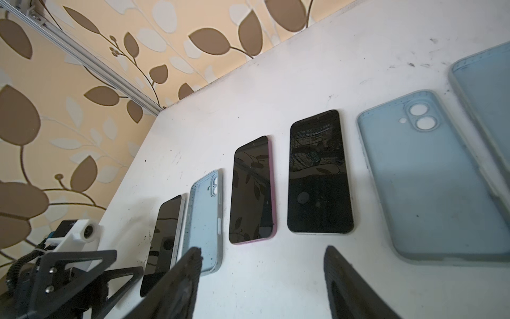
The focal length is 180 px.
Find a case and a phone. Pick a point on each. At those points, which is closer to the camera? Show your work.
Case: at (443, 210), depth ≈ 14.3 cm
Phone: at (319, 212), depth ≈ 19.0 cm
Depths: 14.3 < 19.0
Answer: case
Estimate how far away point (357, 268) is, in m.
0.156
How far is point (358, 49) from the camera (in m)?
0.281
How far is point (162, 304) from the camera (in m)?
0.061
